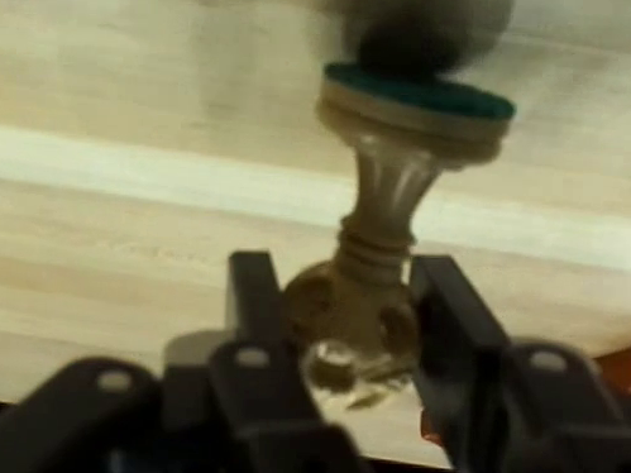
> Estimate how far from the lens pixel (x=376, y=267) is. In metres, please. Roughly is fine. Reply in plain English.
As far as I can tell, pixel (x=376, y=267) is 0.16 metres from the camera.
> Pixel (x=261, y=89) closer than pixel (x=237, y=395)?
no
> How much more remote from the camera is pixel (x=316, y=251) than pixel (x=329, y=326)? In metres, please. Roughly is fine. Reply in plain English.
The front-to-back separation from pixel (x=329, y=326) back to pixel (x=316, y=251) is 0.08 metres.
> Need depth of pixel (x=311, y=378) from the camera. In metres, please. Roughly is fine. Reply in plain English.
The distance between the lens and pixel (x=311, y=378) is 0.16 metres.
